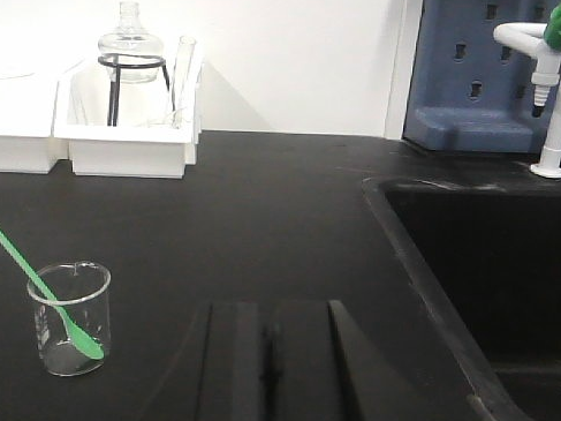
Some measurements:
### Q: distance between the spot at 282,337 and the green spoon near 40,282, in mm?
301 millimeters

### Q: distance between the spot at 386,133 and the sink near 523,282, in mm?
293 millimeters

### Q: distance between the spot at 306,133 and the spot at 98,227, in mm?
424 millimeters

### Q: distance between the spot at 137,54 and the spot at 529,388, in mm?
675 millimeters

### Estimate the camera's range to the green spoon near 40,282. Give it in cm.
36.3 centimeters

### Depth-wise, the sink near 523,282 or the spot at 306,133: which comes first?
the sink near 523,282

